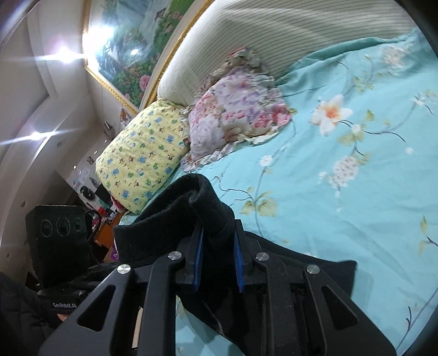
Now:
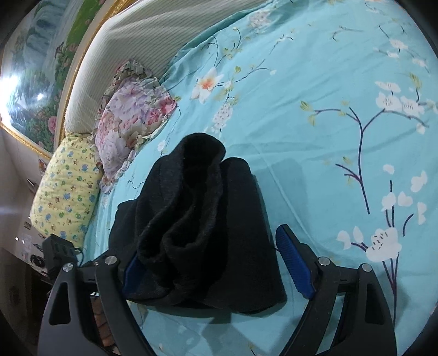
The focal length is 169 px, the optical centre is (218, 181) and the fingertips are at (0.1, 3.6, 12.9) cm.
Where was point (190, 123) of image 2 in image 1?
[305, 154]
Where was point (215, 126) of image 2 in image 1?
[334, 178]
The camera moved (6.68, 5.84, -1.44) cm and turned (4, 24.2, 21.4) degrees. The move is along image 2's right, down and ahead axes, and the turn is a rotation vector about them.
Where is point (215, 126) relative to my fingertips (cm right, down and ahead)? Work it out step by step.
Match in image 1: (334, 178)
Lens distortion: too large to triangulate
Estimated depth ≈ 26.2 cm
Right of the camera ≈ -0.5 cm
Down from the camera ≈ -8.9 cm
From the fingertips = (right, down, depth) - fingertips = (-0.5, -8.9, 26.2) - (0.1, 3.6, 12.9) = (-0.6, -12.5, 13.3) cm
Would closing now pinch that exact spot? no
